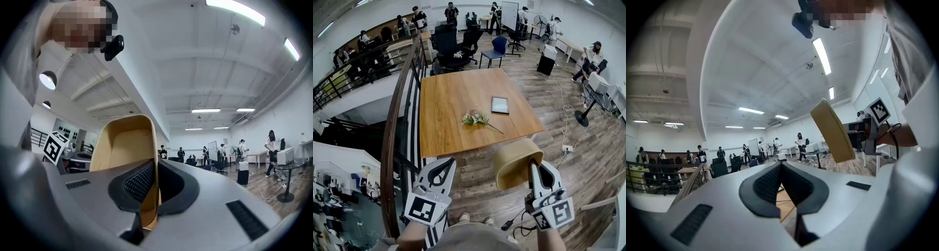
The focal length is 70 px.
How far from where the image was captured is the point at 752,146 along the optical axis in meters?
3.99

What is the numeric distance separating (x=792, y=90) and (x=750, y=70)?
2317 millimetres

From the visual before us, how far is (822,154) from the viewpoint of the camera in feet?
12.45

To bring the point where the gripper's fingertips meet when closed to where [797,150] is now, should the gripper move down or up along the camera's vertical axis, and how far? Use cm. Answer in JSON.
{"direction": "down", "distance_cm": 184.0}

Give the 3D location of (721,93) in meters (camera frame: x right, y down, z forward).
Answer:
(-2.544, -1.358, 2.483)

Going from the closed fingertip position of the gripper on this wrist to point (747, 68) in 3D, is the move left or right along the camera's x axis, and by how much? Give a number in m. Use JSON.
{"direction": "left", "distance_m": 1.151}

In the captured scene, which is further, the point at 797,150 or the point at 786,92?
the point at 797,150

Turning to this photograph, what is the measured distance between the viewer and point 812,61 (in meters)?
2.09

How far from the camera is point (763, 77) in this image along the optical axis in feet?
8.33

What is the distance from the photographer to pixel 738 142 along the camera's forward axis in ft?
18.07

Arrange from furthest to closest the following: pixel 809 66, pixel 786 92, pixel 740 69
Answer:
pixel 786 92 → pixel 740 69 → pixel 809 66

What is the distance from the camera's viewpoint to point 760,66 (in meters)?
2.10

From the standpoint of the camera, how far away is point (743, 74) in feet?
7.08

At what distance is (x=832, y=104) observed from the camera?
13.186 feet

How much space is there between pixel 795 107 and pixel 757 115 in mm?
2896

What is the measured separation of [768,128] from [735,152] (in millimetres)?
3866

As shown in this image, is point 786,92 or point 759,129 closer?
point 786,92

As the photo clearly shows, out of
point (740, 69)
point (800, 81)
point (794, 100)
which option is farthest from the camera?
point (794, 100)

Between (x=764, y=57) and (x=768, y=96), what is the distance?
200.8 cm

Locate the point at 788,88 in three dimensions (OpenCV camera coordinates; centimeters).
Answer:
(36.7, -184.3, 345.2)

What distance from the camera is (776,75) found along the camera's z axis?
2597mm

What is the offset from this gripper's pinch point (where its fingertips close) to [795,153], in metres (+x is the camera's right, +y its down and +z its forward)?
(1.227, 2.231, 5.600)

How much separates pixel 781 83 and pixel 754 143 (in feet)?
10.93

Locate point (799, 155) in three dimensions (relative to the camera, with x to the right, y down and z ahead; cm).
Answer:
(129.2, 217.8, 495.2)

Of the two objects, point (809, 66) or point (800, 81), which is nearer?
point (809, 66)

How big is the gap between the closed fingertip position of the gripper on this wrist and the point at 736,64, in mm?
2936

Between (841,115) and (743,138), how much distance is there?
757.6cm
